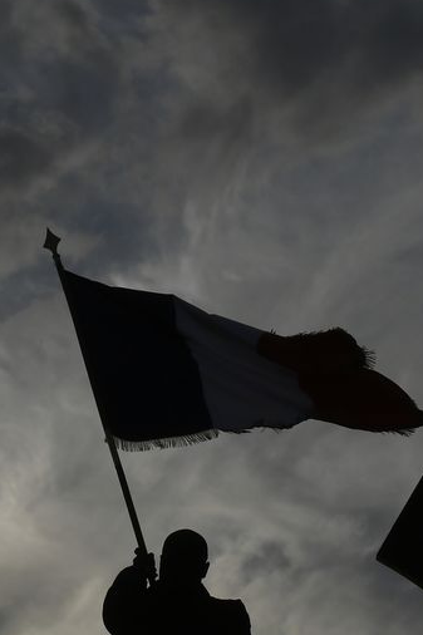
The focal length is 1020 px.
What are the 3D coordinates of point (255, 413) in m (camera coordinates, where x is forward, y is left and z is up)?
(11.99, -0.52, -1.13)

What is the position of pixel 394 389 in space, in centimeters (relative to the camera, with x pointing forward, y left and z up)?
(1204, -215, -85)

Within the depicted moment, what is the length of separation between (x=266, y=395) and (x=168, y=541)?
4150 millimetres

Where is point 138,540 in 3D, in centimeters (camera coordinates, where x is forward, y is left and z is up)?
(899, 64, -196)

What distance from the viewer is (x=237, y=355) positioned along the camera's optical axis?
1243 centimetres

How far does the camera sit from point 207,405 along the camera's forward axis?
11.9m

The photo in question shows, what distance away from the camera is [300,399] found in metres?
12.1

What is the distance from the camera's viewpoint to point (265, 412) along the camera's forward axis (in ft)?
39.4

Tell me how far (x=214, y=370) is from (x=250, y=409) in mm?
652

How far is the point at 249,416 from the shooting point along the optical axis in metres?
12.0

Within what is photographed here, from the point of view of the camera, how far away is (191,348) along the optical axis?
12.4m

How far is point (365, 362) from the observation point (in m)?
12.3

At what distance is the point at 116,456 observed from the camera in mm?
10313

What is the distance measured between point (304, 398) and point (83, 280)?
2.99m

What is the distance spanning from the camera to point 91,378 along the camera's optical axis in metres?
11.3

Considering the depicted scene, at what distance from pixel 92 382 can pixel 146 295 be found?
1653 mm

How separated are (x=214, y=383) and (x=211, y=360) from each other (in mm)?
353
